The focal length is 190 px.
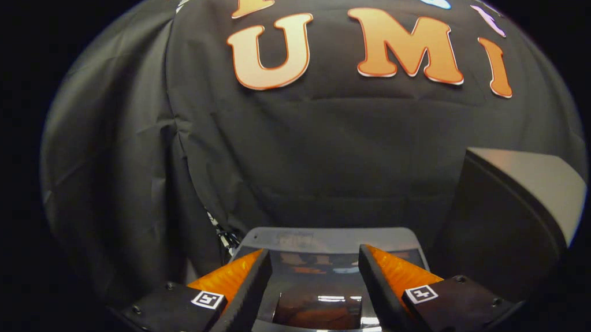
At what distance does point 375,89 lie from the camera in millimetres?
497

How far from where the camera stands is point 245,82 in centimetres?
60.1

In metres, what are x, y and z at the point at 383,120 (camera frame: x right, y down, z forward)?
(0.277, -0.171, 0.533)

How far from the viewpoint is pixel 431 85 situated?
0.43 m

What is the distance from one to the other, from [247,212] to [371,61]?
872 millimetres

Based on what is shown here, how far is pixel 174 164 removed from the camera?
2.131ft

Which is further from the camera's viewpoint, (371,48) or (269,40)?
(269,40)

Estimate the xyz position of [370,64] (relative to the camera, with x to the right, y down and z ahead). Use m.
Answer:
(0.224, -0.370, 0.463)

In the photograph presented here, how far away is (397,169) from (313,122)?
34.6 cm

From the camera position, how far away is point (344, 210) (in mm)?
712

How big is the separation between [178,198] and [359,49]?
93.7 cm

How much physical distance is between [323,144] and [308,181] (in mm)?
174

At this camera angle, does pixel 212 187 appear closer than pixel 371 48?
No

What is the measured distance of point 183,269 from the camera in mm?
589

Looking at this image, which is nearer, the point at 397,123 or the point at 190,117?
the point at 397,123

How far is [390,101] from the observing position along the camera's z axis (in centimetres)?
50.0

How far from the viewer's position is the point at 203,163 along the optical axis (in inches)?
28.42
